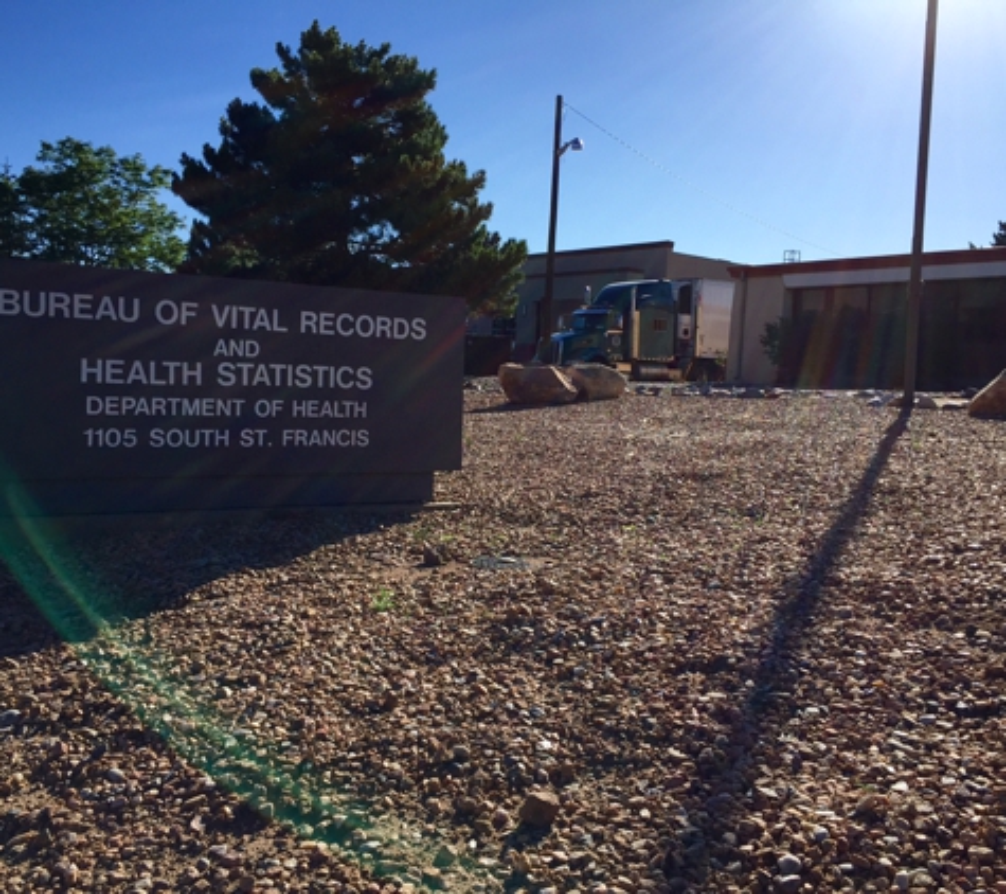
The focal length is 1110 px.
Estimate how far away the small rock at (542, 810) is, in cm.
391.8
